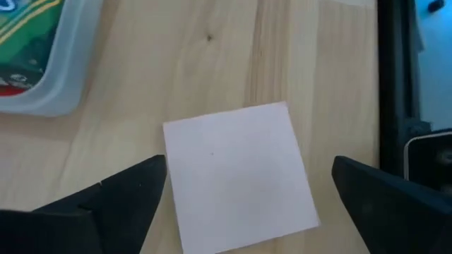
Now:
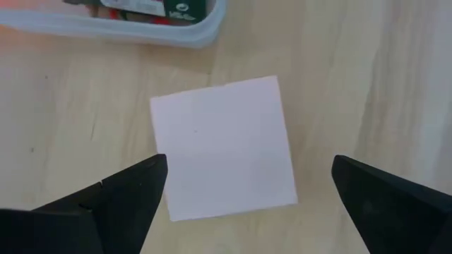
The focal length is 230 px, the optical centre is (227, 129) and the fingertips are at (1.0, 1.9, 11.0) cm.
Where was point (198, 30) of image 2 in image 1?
[33, 98]
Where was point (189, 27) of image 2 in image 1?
[22, 94]
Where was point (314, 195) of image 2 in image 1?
out of view
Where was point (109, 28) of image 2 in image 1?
out of view
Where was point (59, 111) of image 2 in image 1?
out of view
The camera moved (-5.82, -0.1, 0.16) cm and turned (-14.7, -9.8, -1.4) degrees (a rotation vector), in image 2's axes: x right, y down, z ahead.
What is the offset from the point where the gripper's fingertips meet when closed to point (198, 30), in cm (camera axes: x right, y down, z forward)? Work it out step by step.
In image 1: (33, 98)
Lens distortion: small
Corrected for the turn = (33, 98) rotated by (14.7, 9.8, 1.4) degrees = (84, 38)
Disparity in x = 84 - 198 = -114 px
Pixels from centre = 84 - 227 = -143 px
Depth = (focal length * move right - pixels from centre * move ahead) / disparity = (230 * (-5.82) - (-143) * 0.16) / (-114) = (-1338.6 - (-22.88)) / (-114) = -1315.72 / (-114) = 11.5 cm
Right of the camera = (x - centre x) * depth / focal length = (198 - 227) * 11.5 / 230 = -1.4 cm
Down from the camera = (y - centre y) * depth / focal length = (30 - 129) * 11.5 / 230 = -5.0 cm
From the fingertips = (right, down, depth) - fingertips = (-1.4, -5.0, 11.5) - (1.0, 1.9, 11.0) = (-2.4, -6.9, 0.5) cm
If I closed now, would that point be between the fingertips? no
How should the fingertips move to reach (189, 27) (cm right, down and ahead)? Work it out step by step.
In image 1: (22, 94)
Lens distortion: small
Corrected for the turn = (22, 94) rotated by (14.7, 9.8, 1.4) degrees = (74, 34)
Disparity in x = 74 - 189 = -115 px
Pixels from centre = 74 - 227 = -153 px
Depth = (focal length * move right - pixels from centre * move ahead) / disparity = (230 * (-5.82) - (-153) * 0.16) / (-115) = (-1338.6 - (-24.48)) / (-115) = -1314.12 / (-115) = 11.4 cm
Right of the camera = (x - centre x) * depth / focal length = (189 - 227) * 11.4 / 230 = -1.9 cm
Down from the camera = (y - centre y) * depth / focal length = (27 - 129) * 11.4 / 230 = -5.1 cm
From the fingertips = (right, down, depth) - fingertips = (-1.9, -5.1, 11.4) - (1.0, 1.9, 11.0) = (-2.9, -7.0, 0.4) cm
If I closed now, would that point be between the fingertips? no
